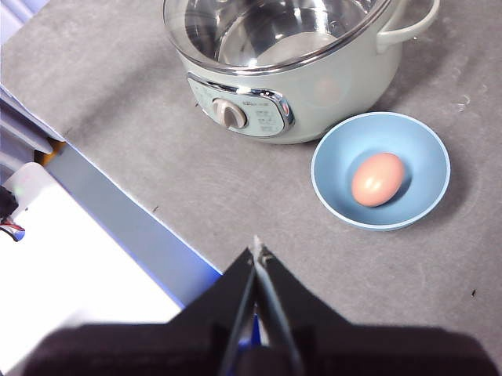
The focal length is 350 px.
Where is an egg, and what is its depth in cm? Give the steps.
Location: (378, 178)
Opposite edges: (356, 200), (398, 158)
Size in pixels = sqrt((398 - 356)^2 + (200 - 158)^2) = 59 px
Real size ≈ 5.7 cm
Distance from the camera = focal length * real size / size in pixels = 350 * 5.7 / 59 = 33.8 cm
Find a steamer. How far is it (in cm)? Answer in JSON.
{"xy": [314, 87], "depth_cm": 32.6}
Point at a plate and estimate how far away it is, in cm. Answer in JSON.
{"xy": [337, 197], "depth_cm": 36.4}
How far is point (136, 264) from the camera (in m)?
0.424
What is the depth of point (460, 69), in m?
0.412
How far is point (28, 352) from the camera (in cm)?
40.8
